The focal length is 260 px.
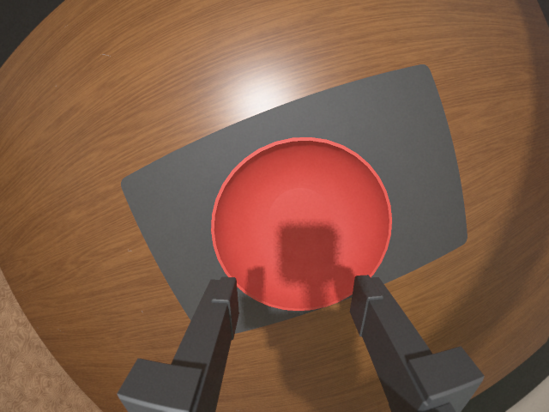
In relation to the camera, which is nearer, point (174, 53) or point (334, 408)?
point (174, 53)

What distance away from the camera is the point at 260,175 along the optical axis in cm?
26.4

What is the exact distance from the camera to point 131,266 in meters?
0.310

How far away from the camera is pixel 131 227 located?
0.297 metres

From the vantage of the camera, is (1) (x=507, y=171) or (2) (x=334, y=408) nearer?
(1) (x=507, y=171)

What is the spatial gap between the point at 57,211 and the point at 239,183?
30.2 cm

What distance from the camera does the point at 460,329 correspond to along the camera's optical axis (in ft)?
1.114

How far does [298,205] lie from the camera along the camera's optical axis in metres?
0.284

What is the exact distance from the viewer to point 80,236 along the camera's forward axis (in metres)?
0.302

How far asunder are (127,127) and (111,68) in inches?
3.51

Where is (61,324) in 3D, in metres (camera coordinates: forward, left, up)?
(0.347, 0.428, -0.237)

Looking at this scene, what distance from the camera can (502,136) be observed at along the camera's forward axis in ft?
0.865

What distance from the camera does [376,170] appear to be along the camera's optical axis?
0.914ft

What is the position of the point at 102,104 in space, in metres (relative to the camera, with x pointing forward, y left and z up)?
(0.261, 0.223, 0.132)

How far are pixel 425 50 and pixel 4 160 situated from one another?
695 mm

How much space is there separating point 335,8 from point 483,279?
1.513 feet

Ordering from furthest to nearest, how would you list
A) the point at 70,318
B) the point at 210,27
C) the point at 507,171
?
the point at 70,318
the point at 507,171
the point at 210,27
